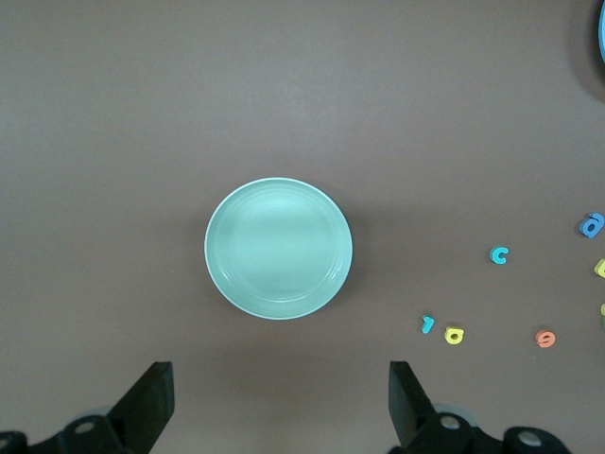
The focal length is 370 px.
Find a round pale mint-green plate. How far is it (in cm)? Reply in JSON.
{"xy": [278, 246], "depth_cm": 51.2}
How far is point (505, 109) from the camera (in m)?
0.479
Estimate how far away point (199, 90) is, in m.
0.469
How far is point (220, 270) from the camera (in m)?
0.506
